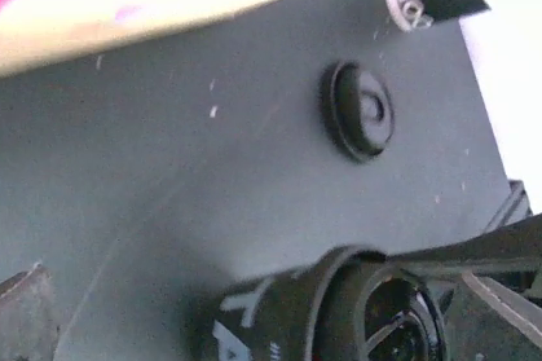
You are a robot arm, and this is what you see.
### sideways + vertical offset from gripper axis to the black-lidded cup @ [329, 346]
0.027 metres to the right, 0.082 metres down.

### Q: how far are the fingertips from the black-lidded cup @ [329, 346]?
Approx. 0.106 metres.

